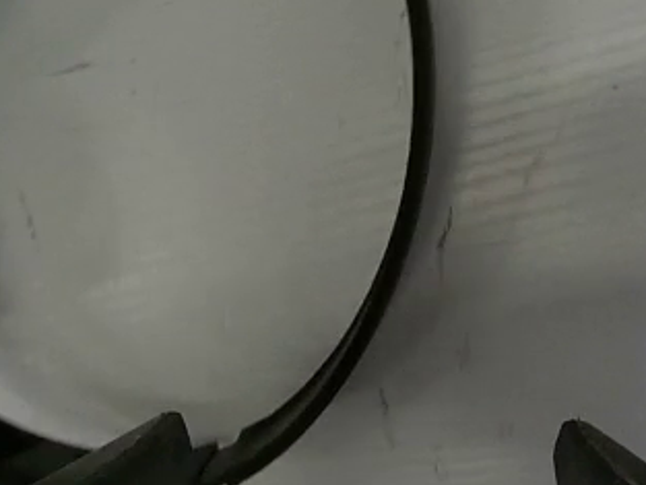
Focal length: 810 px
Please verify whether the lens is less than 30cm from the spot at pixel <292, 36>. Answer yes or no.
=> Yes.
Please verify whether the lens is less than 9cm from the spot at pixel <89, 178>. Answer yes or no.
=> No.
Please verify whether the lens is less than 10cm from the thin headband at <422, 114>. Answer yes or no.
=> No.
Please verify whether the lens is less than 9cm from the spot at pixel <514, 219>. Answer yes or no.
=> No.
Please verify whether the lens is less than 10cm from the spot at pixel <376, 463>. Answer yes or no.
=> No.
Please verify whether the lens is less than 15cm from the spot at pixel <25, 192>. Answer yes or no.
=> No.
